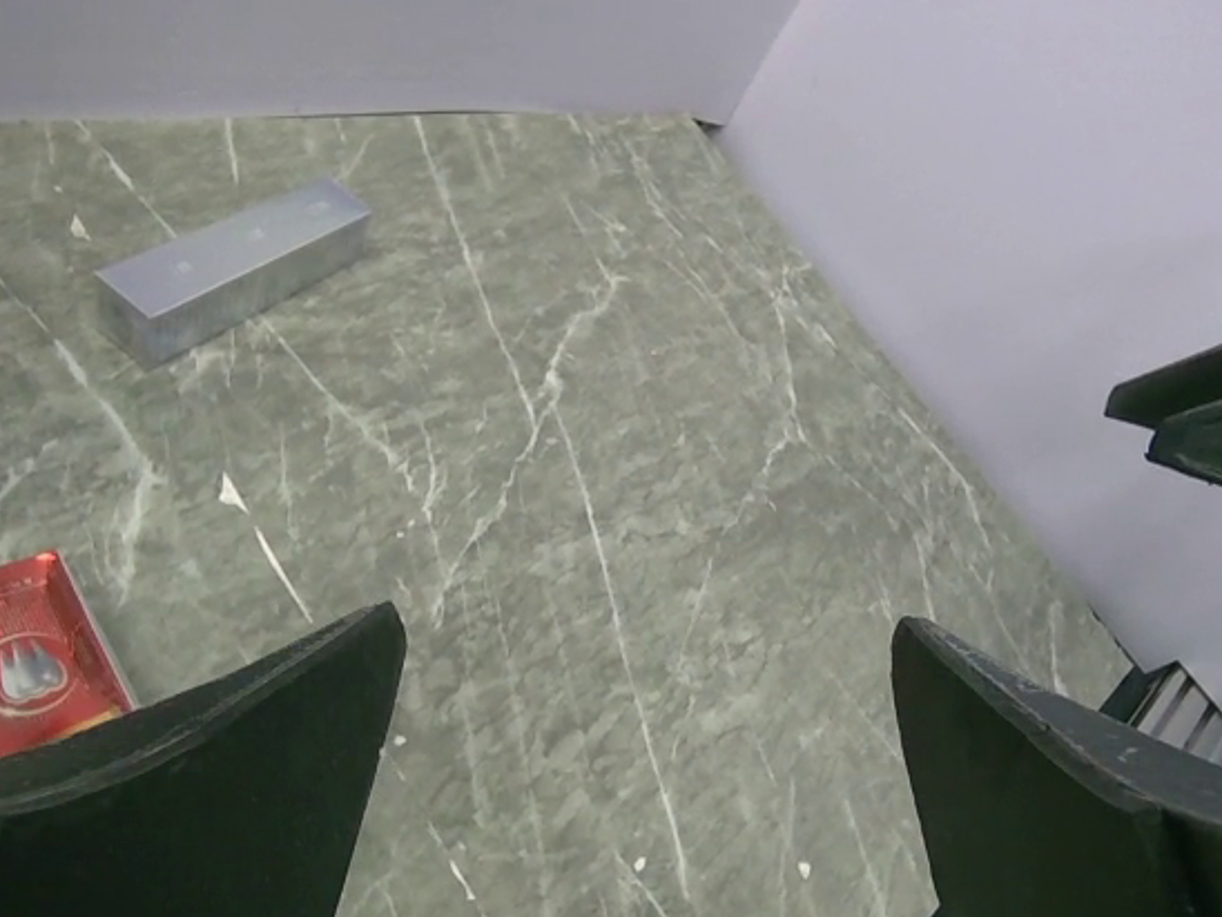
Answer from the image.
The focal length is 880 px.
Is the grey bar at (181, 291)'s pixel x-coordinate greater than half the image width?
No.
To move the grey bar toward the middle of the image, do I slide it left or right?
Right.
